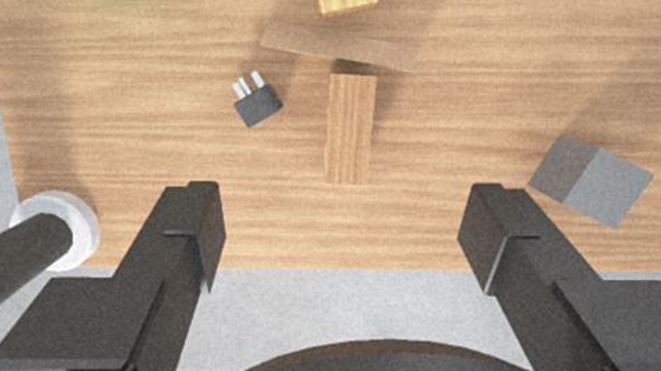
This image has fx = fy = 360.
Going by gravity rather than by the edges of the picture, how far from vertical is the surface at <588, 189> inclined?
90 deg
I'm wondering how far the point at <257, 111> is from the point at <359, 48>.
112 millimeters
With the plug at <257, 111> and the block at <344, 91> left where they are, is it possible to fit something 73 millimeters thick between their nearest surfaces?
no
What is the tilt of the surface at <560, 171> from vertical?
0 deg
